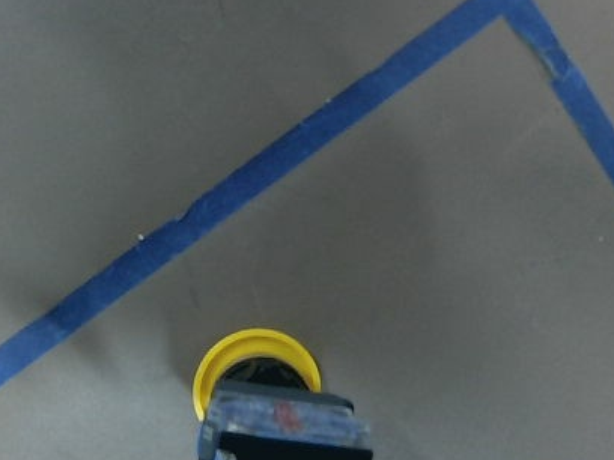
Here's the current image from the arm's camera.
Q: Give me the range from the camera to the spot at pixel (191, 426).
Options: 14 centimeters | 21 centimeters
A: 21 centimeters
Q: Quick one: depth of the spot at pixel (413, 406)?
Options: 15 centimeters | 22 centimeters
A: 22 centimeters
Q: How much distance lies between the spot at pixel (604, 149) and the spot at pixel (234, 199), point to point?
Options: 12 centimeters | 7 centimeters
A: 12 centimeters
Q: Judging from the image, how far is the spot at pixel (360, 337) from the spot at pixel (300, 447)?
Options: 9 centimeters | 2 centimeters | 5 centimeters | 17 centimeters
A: 9 centimeters
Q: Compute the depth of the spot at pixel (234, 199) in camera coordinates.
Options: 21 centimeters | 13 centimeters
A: 21 centimeters
